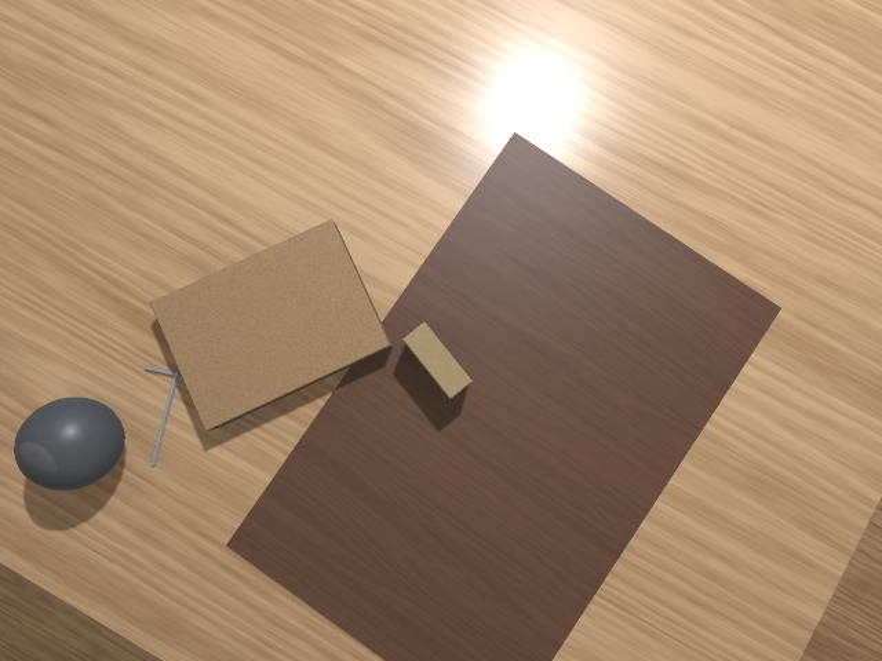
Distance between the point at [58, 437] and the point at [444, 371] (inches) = 10.4
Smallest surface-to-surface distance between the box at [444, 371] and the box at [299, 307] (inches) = 0.4
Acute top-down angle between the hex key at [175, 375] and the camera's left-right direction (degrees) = 77
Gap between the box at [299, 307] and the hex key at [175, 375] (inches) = 0.4
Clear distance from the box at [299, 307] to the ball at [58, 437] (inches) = 2.1
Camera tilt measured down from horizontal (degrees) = 86
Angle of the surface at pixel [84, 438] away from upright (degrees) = 42
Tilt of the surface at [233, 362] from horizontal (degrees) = 0
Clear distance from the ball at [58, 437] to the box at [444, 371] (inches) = 8.6
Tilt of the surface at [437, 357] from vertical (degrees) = 90
